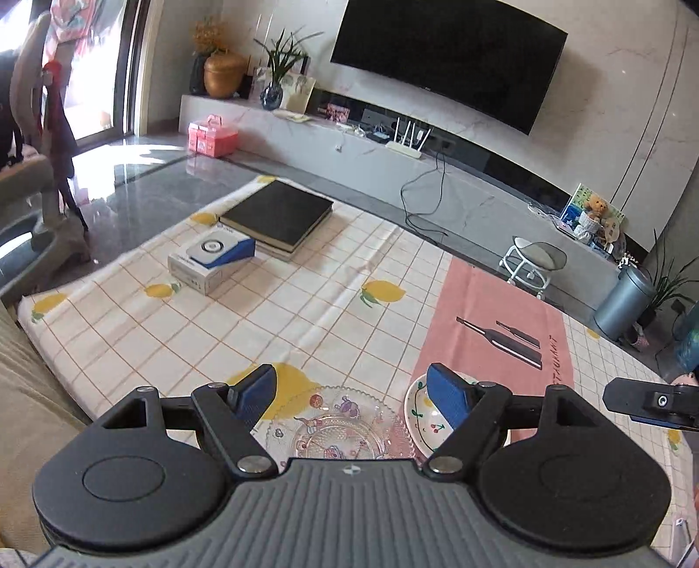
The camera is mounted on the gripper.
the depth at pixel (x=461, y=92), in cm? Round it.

around 142 cm

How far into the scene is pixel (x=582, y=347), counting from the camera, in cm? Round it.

around 54 cm

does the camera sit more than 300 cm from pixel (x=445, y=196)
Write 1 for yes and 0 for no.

0

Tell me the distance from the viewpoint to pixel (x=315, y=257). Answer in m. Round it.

around 0.52 m

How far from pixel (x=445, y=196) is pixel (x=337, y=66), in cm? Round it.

around 104 cm

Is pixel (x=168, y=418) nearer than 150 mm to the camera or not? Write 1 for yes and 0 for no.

1

